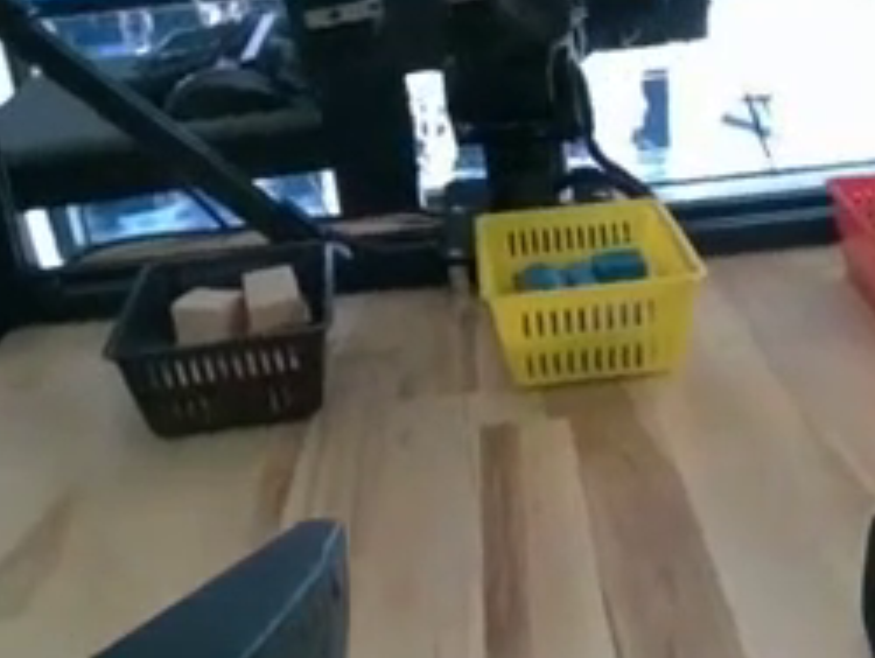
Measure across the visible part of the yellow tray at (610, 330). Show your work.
Real size ≈ 10.7 cm
Opposite edges: (488, 303), (700, 278)
Size in pixels = √((700 − 488)² + (303 − 278)²) = 213 px
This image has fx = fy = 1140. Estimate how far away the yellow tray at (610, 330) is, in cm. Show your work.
Distance from the camera = focal length × real size / size in pixels = 1140 × 10.7 / 213 = 57.3 cm
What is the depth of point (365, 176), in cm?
106.8
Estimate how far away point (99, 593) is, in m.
0.462
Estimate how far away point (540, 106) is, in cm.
71.8
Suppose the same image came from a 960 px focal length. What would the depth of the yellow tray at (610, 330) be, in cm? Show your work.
Distance from the camera = focal length × real size / size in pixels = 960 × 10.7 / 213 = 48.2 cm
